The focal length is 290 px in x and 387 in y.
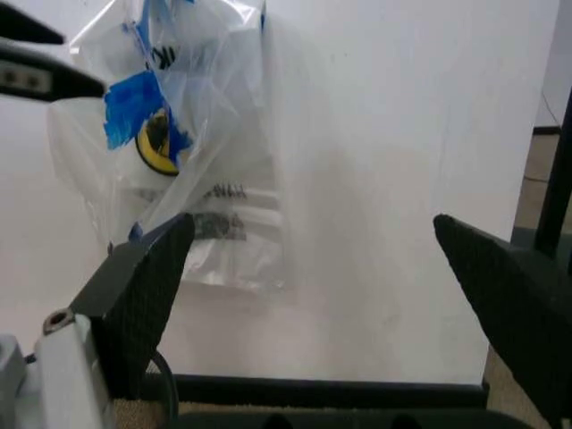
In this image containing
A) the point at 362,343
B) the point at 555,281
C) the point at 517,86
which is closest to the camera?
the point at 555,281

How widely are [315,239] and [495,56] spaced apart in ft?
1.035

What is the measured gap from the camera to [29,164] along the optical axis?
0.487 meters

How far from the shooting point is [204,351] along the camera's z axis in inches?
22.11

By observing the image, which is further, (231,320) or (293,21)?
(231,320)

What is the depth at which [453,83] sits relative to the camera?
15.83 inches

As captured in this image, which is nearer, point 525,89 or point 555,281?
point 555,281

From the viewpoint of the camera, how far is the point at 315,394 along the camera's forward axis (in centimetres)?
55.9

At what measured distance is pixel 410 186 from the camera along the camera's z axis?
0.445 metres

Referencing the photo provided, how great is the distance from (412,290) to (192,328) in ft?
1.315

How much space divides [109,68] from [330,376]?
1.762 feet

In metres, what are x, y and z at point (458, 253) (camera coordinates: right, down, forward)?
(0.064, 0.010, 0.105)

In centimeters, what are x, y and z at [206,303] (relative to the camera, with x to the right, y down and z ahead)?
(-14.0, 11.9, 53.0)

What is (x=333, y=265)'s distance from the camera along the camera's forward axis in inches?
19.31

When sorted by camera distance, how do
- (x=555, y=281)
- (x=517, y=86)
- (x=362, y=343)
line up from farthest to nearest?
(x=362, y=343), (x=517, y=86), (x=555, y=281)

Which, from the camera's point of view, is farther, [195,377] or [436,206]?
[195,377]

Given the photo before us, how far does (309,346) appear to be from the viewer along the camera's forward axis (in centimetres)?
53.8

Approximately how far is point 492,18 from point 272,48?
0.963 feet

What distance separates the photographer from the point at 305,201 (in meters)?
0.465

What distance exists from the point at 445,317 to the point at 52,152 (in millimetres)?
698

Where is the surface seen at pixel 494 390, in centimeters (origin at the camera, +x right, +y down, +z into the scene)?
(43.0, 26.3, 58.0)

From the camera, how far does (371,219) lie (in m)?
0.464

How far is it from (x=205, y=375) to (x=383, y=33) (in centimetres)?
55.0
